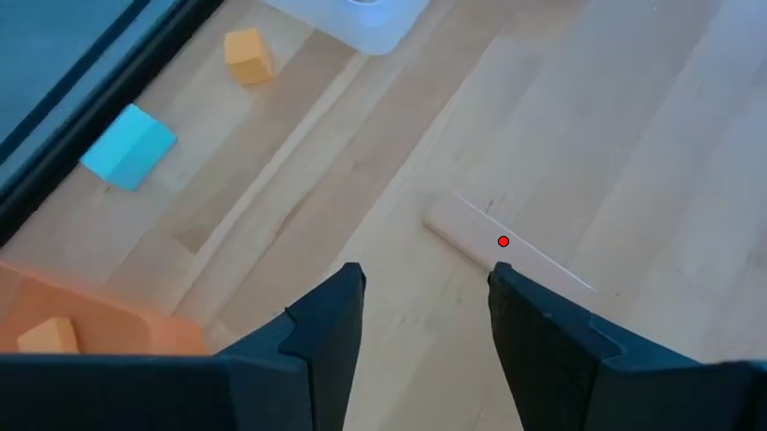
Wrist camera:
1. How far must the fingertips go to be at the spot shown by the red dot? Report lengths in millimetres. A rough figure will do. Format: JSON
{"estimate_mm": 187}
